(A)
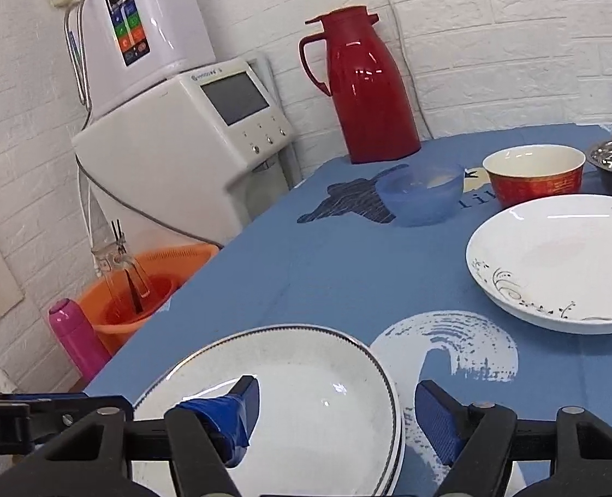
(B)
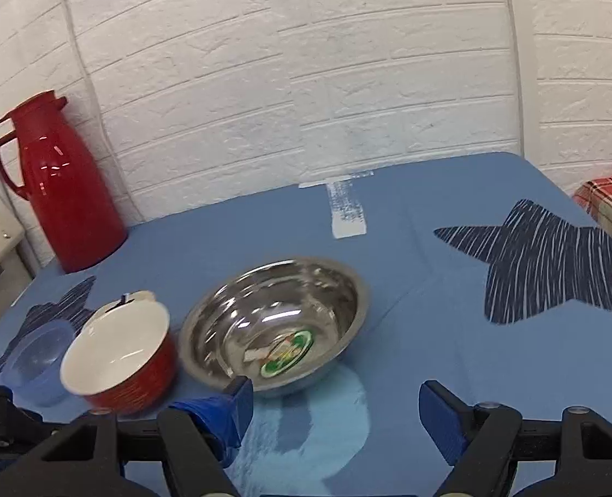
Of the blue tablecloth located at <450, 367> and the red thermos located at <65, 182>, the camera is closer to the blue tablecloth.
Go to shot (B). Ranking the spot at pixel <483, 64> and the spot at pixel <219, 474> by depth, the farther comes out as the spot at pixel <483, 64>.
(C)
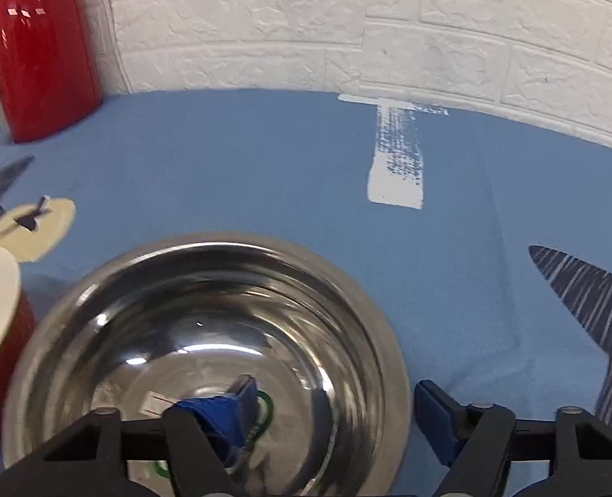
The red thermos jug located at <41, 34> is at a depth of three hundred fifty-three millimetres.
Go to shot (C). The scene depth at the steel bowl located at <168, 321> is one hundred sixty-one millimetres.
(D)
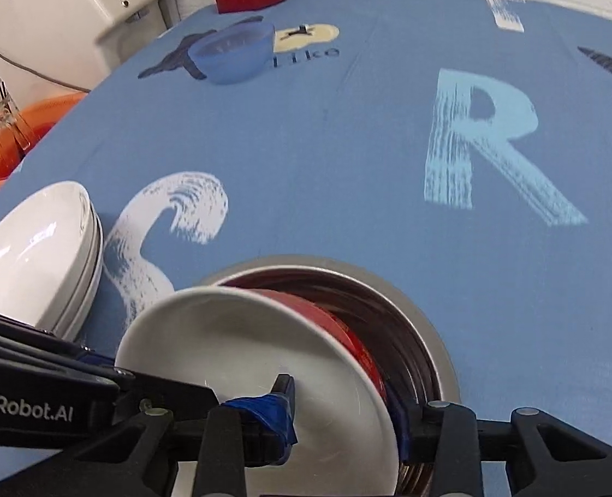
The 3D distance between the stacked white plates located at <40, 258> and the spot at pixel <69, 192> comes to sixty-four millimetres.
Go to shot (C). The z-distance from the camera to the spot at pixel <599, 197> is two hundred eighty-seven millimetres.
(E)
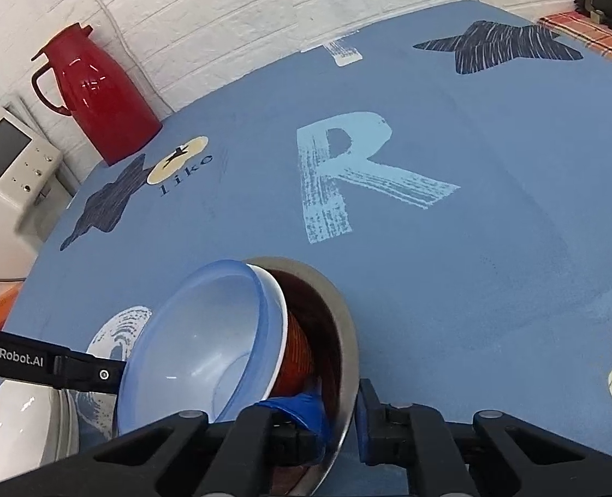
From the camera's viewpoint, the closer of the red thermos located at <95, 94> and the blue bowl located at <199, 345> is the blue bowl.
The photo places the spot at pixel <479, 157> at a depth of two hundred ninety-one millimetres.
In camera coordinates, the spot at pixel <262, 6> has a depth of six hundred seventy-seven millimetres.
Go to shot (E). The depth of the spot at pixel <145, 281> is three hundred sixty-eight millimetres.
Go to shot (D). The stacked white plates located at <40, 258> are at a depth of two hundred eighty-nine millimetres.
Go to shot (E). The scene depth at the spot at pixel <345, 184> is three hundred thirty-six millimetres.
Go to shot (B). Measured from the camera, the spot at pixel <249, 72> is five hundred seventy-three millimetres away.
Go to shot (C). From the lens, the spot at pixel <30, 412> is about one hundred nine millimetres away.
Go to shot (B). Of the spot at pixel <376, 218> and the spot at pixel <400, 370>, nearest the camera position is the spot at pixel <400, 370>.
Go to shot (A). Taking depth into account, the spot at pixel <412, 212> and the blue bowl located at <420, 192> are twenty-six millimetres apart.
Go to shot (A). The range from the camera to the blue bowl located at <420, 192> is three hundred ninety-three millimetres.
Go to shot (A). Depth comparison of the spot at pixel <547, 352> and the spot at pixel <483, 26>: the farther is the spot at pixel <483, 26>.
